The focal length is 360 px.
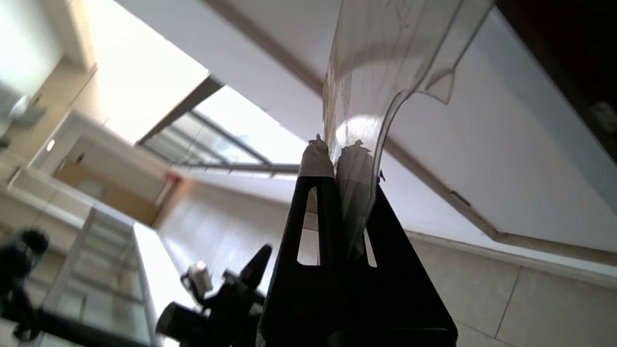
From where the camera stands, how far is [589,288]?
1187 millimetres

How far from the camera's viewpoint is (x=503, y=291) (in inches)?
54.85

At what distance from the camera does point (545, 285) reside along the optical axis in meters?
1.290

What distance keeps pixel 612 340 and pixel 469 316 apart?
45.4 cm

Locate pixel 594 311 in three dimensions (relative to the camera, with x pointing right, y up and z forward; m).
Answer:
(0.902, -0.435, 1.147)

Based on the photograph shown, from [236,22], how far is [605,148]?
0.778 metres

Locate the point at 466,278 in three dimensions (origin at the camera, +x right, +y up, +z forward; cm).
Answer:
(67.0, -44.4, 154.0)

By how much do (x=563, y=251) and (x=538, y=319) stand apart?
0.297 metres

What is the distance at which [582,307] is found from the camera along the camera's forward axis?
1175 millimetres

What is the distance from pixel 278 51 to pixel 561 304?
1234 mm

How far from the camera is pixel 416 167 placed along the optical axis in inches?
44.96

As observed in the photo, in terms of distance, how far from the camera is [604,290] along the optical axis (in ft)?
3.786

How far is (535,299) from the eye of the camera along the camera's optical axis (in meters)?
1.296

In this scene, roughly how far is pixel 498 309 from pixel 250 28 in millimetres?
1322

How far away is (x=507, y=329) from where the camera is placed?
4.306ft

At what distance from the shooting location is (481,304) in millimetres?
1437

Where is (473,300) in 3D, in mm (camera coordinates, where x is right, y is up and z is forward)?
(666, -516, 1474)
